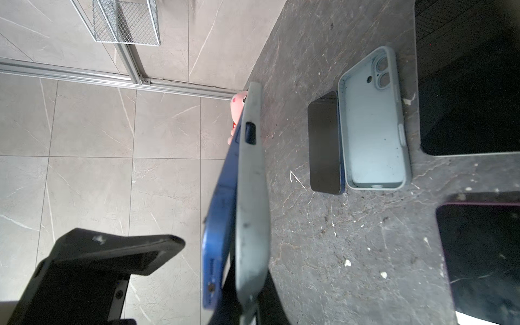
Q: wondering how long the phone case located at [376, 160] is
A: 154 mm
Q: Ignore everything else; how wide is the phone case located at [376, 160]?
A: 76 mm
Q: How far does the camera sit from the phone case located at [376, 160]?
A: 216 mm
